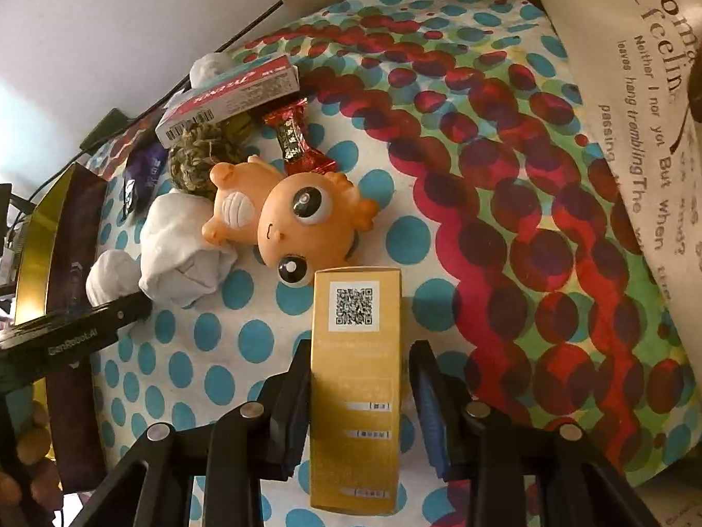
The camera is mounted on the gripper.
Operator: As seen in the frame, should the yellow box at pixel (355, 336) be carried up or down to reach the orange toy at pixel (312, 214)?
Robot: Up.
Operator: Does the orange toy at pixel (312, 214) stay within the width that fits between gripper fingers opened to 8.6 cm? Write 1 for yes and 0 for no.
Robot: 1
